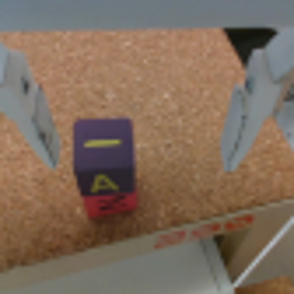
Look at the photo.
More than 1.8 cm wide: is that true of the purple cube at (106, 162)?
yes
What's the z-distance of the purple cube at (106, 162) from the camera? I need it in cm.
20.1 cm.
